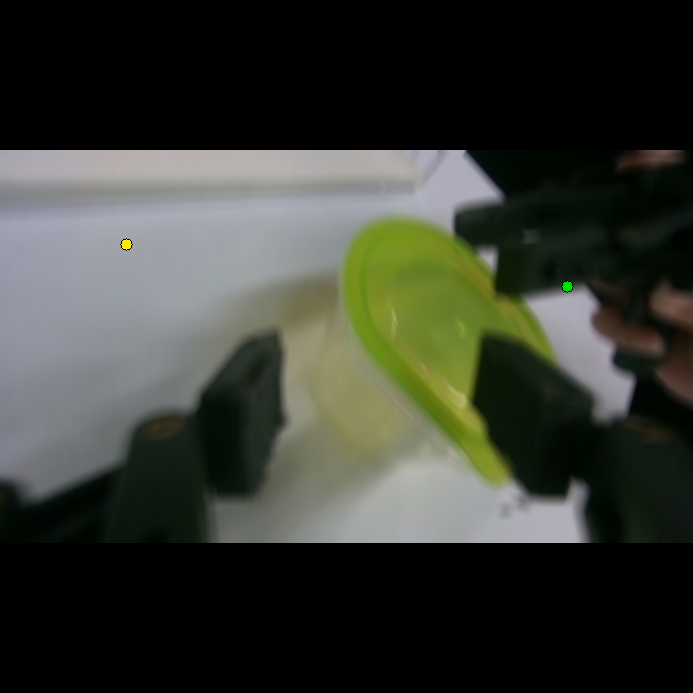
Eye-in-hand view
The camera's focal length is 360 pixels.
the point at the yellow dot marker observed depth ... 5.8 inches
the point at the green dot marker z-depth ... 5.7 inches
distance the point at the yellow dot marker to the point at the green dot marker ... 7.2 inches
